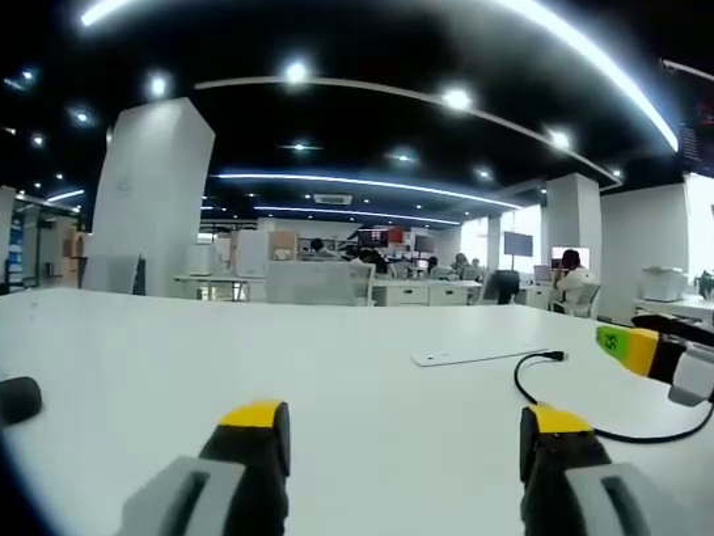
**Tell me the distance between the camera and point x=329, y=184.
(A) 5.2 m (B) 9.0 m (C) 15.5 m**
A

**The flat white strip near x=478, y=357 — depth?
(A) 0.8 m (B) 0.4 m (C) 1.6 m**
B

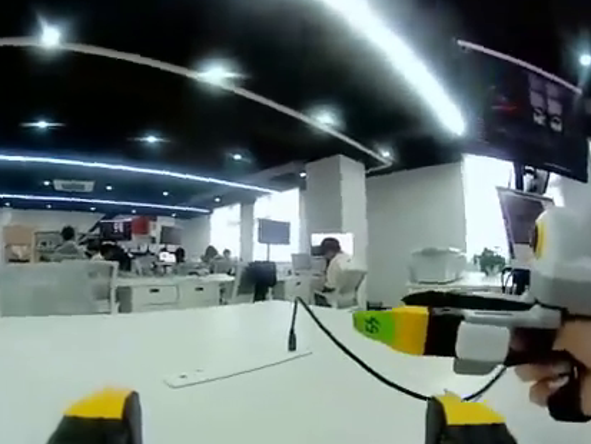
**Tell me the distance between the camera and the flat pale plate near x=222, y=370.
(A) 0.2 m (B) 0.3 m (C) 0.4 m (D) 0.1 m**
C

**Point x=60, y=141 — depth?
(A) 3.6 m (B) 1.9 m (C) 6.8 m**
A

